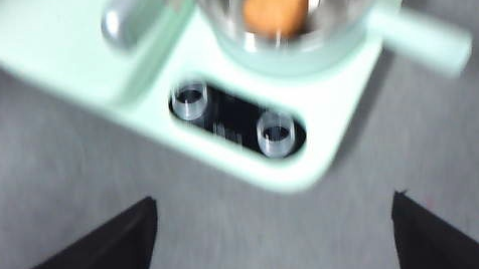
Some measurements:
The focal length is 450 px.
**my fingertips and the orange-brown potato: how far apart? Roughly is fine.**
about 26 centimeters

